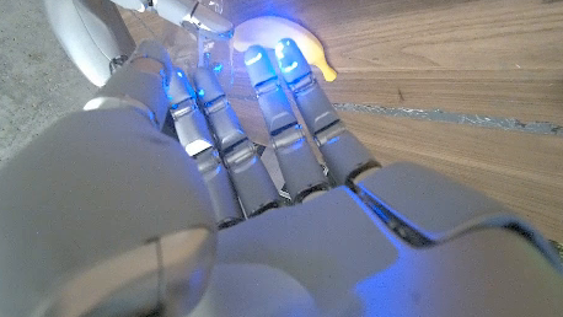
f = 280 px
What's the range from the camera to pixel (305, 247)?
I'd say 6.7 centimeters.
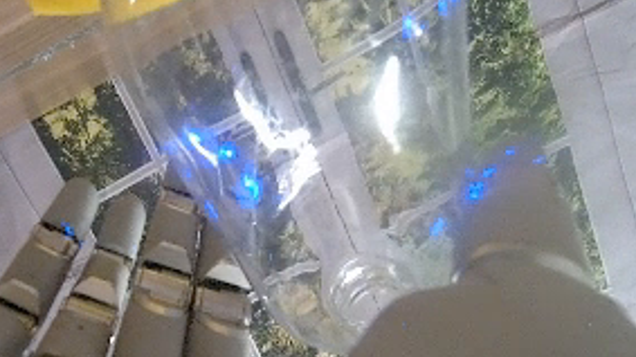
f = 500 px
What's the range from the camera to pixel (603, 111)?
I'd say 67.9 centimeters.
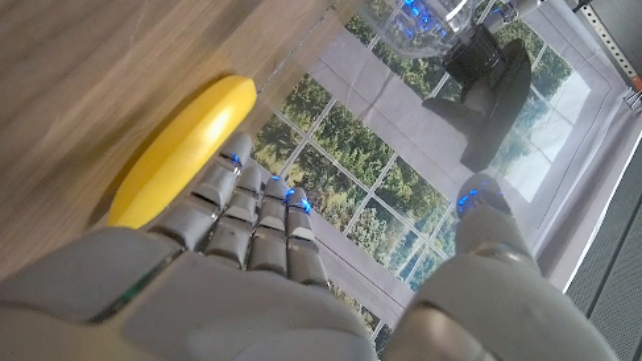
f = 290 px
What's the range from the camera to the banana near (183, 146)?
I'd say 20.4 centimeters.
